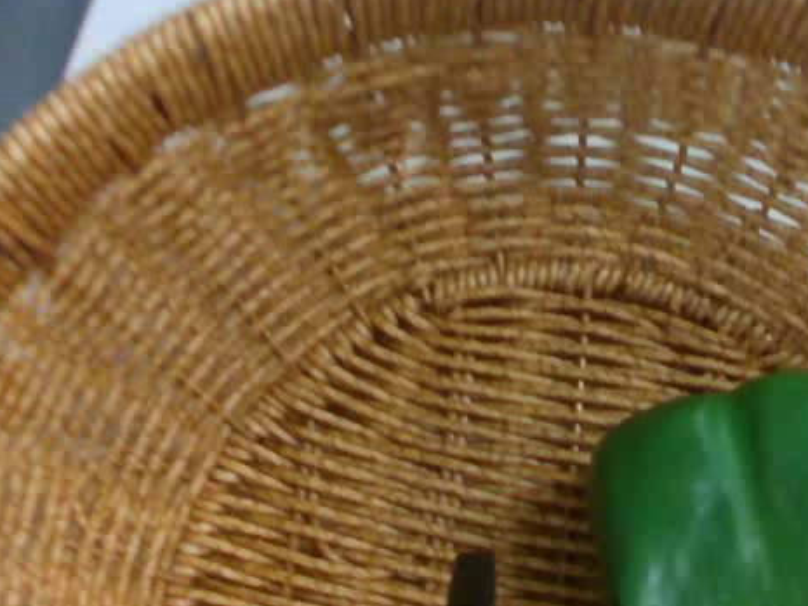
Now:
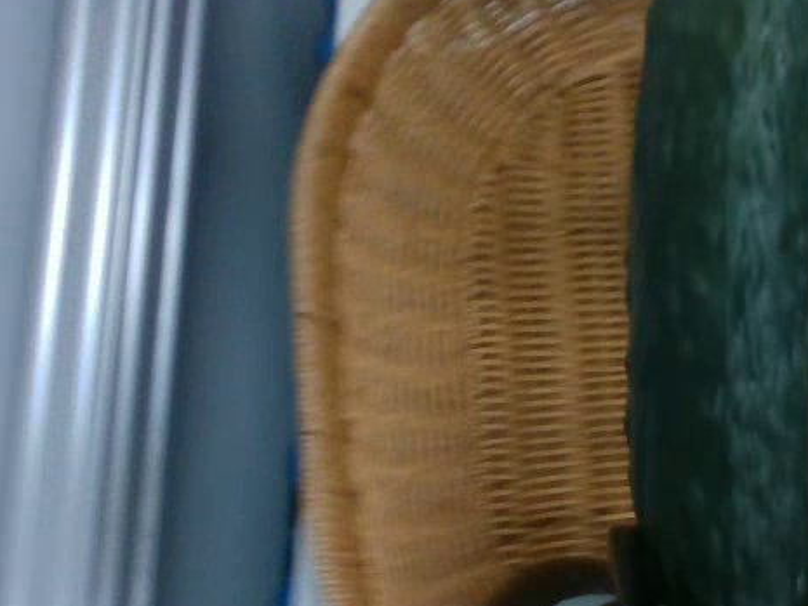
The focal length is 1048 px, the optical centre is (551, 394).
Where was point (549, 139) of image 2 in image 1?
[394, 389]
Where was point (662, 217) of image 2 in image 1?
moved
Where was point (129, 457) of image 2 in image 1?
out of view
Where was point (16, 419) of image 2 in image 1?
out of view
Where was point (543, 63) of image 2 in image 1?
[410, 254]
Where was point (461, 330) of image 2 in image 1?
out of view
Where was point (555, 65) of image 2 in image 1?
[431, 261]
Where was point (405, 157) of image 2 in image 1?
[99, 377]
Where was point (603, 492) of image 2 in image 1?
out of view
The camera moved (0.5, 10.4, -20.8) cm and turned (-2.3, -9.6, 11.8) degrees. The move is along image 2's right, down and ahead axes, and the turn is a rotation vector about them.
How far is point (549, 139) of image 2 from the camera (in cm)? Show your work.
In image 1: (394, 389)
Lens distortion: small
With the camera's turn undone = (394, 389) rotated by (2.3, 9.6, -11.8) degrees = (567, 361)
Parallax in y = 361 - 139 = 222 px
Pixels from centre = 361 - 394 = -33 px
Depth = (focal length · move down - pixels from centre · move ahead) / parallax = (1048 · 10.4 - (-33) · (-20.8)) / 222 = (10899.2 - 686.4) / 222 = 10212.8 / 222 = 46.0 cm
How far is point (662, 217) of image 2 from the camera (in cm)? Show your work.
In image 1: it moved, so can't triangulate
Estimated depth ≈ 15.3 cm
